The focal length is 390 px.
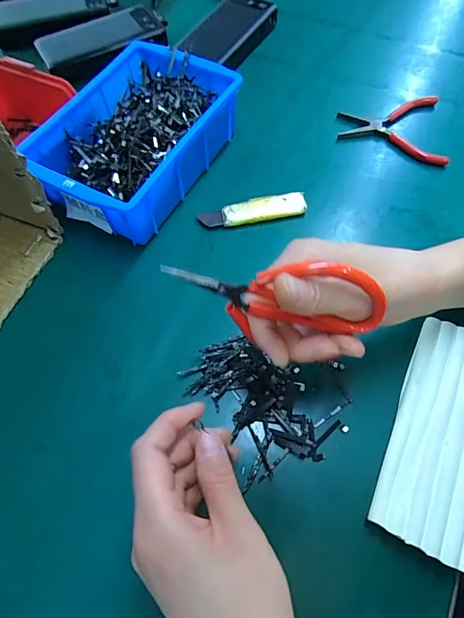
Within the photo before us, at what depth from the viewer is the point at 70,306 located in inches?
13.90

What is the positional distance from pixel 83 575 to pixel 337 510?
17.8 cm

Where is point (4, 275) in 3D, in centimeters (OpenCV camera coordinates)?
(-21.1, -3.1, 36.1)

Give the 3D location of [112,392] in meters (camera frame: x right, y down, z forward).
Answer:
(-0.099, 0.069, 0.322)

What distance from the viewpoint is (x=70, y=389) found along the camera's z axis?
0.323m

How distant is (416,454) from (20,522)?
28.7 centimetres

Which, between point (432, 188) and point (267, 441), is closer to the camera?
point (267, 441)

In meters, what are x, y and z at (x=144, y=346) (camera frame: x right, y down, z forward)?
(-0.076, 0.032, 0.336)

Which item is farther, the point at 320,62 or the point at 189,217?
the point at 320,62

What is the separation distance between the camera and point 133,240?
371mm

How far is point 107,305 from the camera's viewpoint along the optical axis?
13.97 inches

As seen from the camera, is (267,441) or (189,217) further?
(189,217)

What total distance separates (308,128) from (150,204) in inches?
8.81

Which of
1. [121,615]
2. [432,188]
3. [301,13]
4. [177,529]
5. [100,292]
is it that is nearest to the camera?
[177,529]

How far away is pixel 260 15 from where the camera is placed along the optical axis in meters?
0.524

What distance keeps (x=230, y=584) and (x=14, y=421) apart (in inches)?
8.80

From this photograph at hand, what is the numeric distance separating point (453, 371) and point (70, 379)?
30.6cm

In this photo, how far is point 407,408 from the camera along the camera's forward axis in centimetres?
28.9

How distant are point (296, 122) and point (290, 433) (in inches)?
13.86

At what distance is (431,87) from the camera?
473mm

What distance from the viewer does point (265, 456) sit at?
0.287 meters

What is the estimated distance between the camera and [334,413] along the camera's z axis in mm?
301

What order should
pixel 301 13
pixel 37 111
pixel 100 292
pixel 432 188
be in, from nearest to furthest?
pixel 100 292 < pixel 432 188 < pixel 37 111 < pixel 301 13
